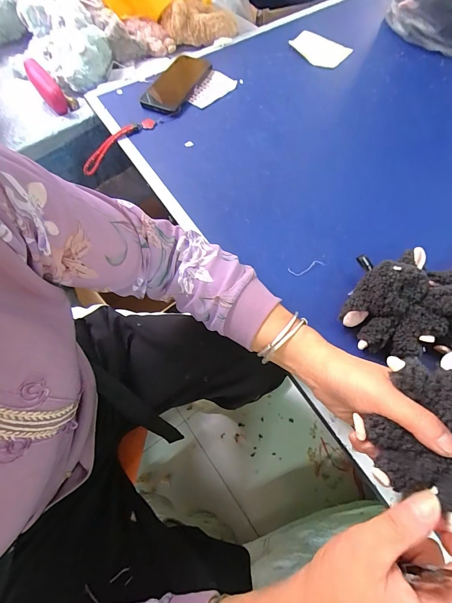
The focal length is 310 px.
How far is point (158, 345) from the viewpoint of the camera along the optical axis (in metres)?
0.465

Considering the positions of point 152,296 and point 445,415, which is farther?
point 152,296

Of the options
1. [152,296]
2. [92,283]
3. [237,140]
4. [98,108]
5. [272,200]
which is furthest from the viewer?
[98,108]

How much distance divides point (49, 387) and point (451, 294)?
0.417 metres

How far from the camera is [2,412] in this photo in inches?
9.81

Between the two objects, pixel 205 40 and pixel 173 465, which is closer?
pixel 205 40

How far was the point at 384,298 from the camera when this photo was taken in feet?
1.141

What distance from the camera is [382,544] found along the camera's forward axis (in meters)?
0.205

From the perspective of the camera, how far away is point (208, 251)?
36.9 centimetres

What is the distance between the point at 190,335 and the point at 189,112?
414 millimetres

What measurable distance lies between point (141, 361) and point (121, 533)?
21.8 centimetres

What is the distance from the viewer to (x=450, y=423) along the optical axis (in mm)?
231

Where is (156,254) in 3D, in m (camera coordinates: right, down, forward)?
(-0.078, -0.052, 0.350)

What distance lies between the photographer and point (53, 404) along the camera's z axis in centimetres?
29.3

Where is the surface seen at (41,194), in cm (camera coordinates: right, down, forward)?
(-14.5, -8.4, 24.5)

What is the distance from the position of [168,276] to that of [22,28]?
755 millimetres

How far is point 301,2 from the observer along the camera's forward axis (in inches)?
44.48

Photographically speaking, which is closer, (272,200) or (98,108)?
(272,200)

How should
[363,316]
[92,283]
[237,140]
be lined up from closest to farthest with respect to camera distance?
[92,283] < [363,316] < [237,140]

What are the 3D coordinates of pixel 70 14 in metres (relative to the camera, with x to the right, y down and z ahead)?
(-0.306, -0.563, 0.611)

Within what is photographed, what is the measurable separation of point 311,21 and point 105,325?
755 millimetres

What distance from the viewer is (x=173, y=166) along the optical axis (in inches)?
20.32

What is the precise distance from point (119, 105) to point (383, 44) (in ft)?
1.870
